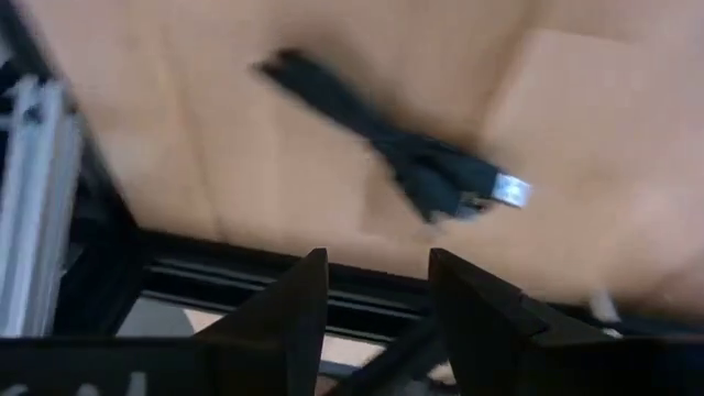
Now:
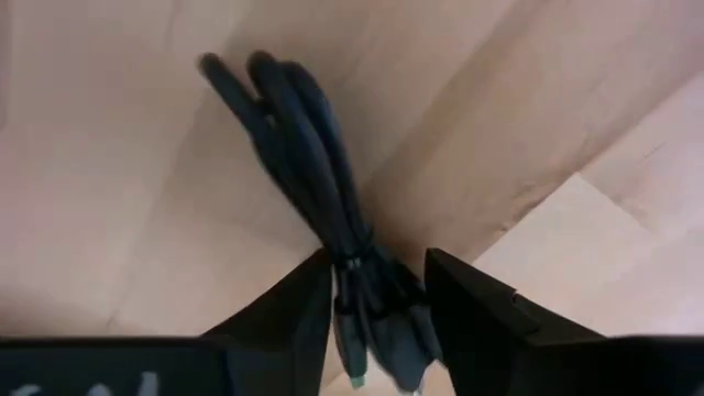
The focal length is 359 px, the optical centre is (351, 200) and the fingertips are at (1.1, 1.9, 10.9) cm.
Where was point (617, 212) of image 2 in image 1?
[598, 42]
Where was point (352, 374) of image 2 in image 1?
[426, 216]
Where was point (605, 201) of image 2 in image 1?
[581, 39]
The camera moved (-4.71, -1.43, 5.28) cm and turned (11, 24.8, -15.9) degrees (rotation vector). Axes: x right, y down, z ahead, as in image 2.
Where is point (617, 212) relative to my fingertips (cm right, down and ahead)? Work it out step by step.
In image 1: (598, 42)
Lens distortion: small
With the camera's turn undone = (598, 42) rotated by (-11, -24.8, 15.9) degrees = (425, 177)
Disparity in x = 425 - 617 = -192 px
Pixels from centre = 425 - 351 = 74 px
Depth = (focal length · move right - pixels from centre · move ahead) / disparity = (359 · (-4.71) - 74 · 5.28) / (-192) = (-1690.89 - 390.72) / (-192) = -2081.61 / (-192) = 10.8 cm
Right of the camera = (x - centre x) · depth / focal length = (617 - 351) · 10.8 / 359 = 8.0 cm
Down from the camera = (y - centre y) · depth / focal length = (212 - 200) · 10.8 / 359 = 0.4 cm
Offset = (right, down, depth) - fingertips = (8.0, 0.4, 10.8) - (1.1, 1.9, 10.9) = (6.9, -1.5, -0.1) cm
Between the fingers? no
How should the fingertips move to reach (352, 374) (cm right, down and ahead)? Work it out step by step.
In image 1: (426, 216)
Lens distortion: small
With the camera's turn undone = (426, 216) rotated by (-11, -24.8, 15.9) degrees = (252, 286)
Disparity in x = 252 - 352 = -100 px
Pixels from centre = 252 - 351 = -99 px
Depth = (focal length · move right - pixels from centre · move ahead) / disparity = (359 · (-4.71) - (-99) · 5.28) / (-100) = (-1690.89 - (-522.72)) / (-100) = -1168.17 / (-100) = 11.7 cm
Right of the camera = (x - centre x) · depth / focal length = (352 - 351) · 11.7 / 359 = 0.0 cm
Down from the camera = (y - centre y) · depth / focal length = (374 - 200) · 11.7 / 359 = 5.7 cm
Offset = (right, down, depth) - fingertips = (0.0, 5.7, 11.7) - (1.1, 1.9, 10.9) = (-1.1, 3.8, 0.8) cm
Between the fingers? no
